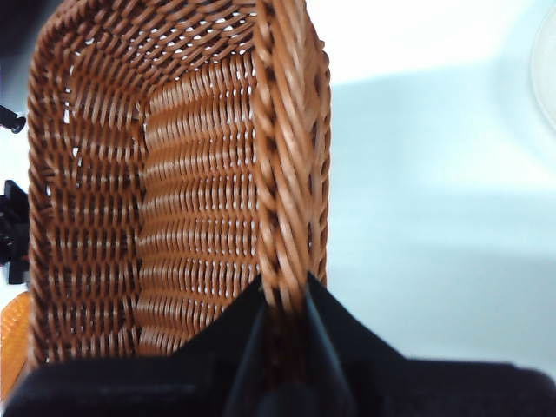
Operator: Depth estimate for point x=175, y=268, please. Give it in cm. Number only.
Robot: 23.5
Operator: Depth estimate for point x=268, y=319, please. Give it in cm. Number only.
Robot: 11.0
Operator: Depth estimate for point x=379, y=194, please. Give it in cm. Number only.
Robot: 32.8
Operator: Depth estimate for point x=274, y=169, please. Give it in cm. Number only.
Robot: 11.3
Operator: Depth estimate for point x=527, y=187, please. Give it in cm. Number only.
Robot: 28.2
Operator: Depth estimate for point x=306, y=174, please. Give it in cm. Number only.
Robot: 11.5
